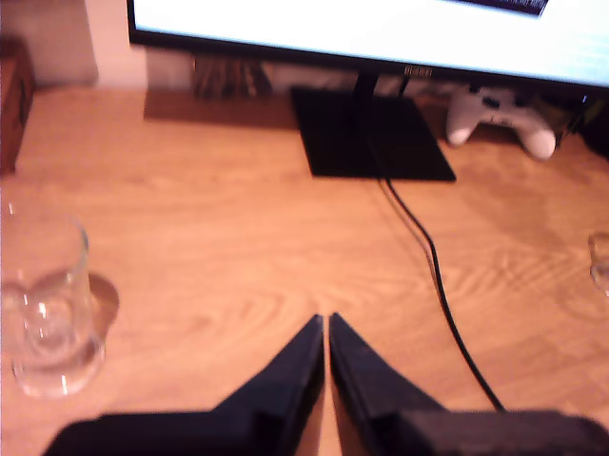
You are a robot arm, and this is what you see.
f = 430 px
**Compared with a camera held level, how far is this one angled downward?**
45 deg.

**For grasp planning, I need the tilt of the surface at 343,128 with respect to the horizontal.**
1 deg.

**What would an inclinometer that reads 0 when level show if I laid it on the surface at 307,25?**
86 deg.

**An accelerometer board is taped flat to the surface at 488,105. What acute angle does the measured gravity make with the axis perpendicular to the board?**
15 deg.

